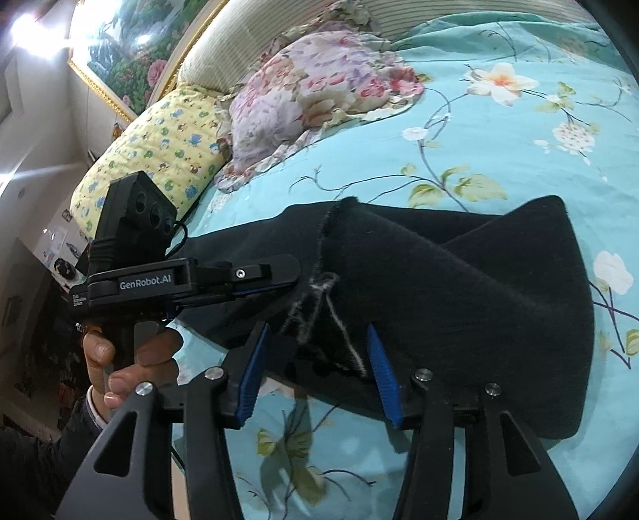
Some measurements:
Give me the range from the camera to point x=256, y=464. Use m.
0.128 m.
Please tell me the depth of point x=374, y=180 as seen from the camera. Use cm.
23.5 cm.
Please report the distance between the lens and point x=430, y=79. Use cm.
27.2 cm.
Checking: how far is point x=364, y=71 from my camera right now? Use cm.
29.8 cm.
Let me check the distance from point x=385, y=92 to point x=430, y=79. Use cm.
8.0 cm.
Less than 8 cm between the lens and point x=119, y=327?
No.
